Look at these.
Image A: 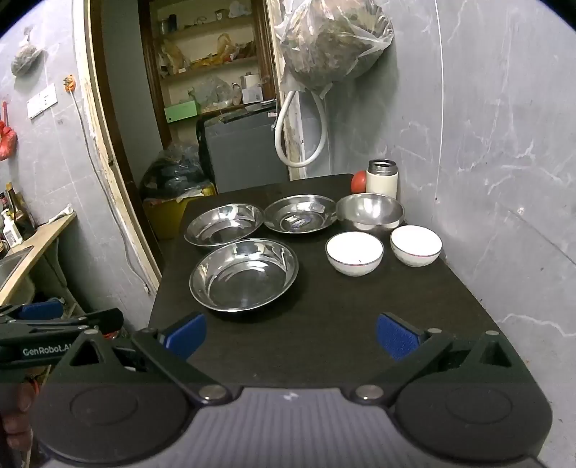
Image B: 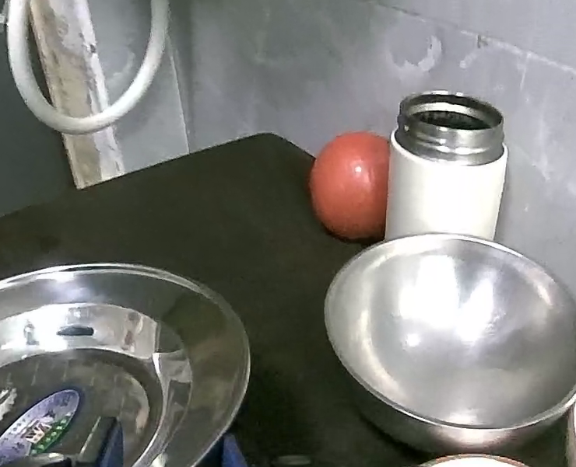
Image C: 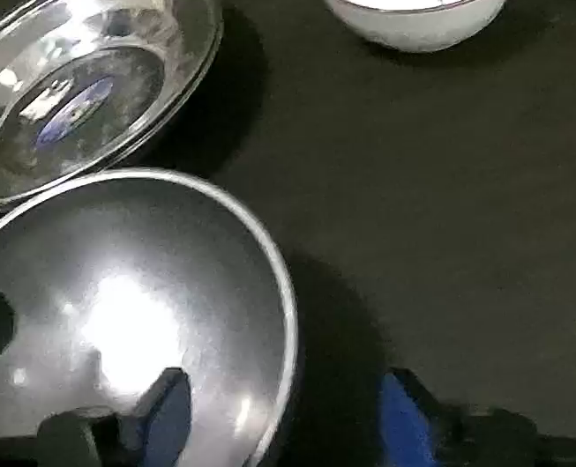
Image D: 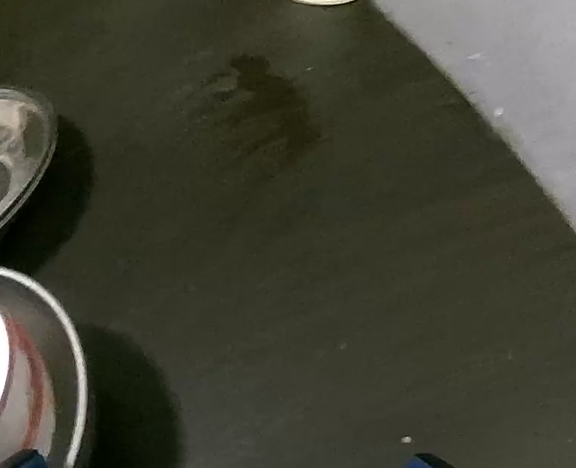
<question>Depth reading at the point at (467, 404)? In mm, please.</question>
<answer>203</answer>
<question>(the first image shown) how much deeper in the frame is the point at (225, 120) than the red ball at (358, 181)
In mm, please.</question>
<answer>597</answer>
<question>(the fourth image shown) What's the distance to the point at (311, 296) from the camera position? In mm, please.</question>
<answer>239</answer>
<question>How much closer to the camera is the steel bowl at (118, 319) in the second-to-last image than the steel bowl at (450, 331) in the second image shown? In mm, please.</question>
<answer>81</answer>
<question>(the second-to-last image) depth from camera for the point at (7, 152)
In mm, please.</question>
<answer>297</answer>
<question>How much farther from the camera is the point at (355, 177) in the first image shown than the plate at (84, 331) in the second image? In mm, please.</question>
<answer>376</answer>
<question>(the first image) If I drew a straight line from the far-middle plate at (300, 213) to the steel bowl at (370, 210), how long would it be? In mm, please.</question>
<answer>152</answer>
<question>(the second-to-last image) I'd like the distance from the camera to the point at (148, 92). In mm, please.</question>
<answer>289</answer>
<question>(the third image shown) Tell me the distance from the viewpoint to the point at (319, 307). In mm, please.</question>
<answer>221</answer>
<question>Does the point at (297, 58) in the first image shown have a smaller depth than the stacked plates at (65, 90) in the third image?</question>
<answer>no</answer>
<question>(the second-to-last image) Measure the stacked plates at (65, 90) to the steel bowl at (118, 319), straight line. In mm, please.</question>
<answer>166</answer>
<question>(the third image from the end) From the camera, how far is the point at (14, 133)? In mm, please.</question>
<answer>974</answer>
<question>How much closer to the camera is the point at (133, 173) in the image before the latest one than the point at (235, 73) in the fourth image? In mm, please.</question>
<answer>167</answer>
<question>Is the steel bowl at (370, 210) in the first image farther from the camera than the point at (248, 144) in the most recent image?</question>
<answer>yes</answer>
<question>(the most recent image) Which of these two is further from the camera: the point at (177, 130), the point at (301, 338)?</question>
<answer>point at (177, 130)</answer>
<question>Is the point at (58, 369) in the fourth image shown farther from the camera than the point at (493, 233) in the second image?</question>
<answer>no</answer>
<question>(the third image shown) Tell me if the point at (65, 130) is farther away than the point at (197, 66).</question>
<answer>yes</answer>
